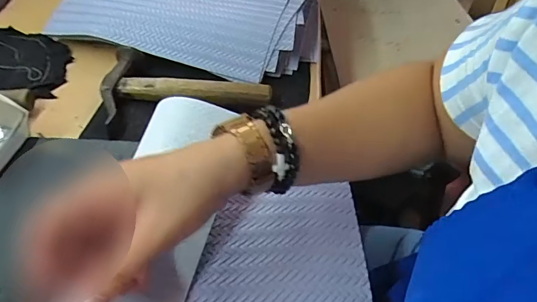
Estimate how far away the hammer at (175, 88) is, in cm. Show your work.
Opposite edges: (103, 104), (268, 85)
Actual size across the view ≈ 20.3 cm
Size in pixels = √((268 - 103)² + (104 - 85)²) = 166 px
Focal length ≈ 410 px
Depth = focal length × actual size / size in pixels = 410 × 20.3 / 166 = 50.1 cm
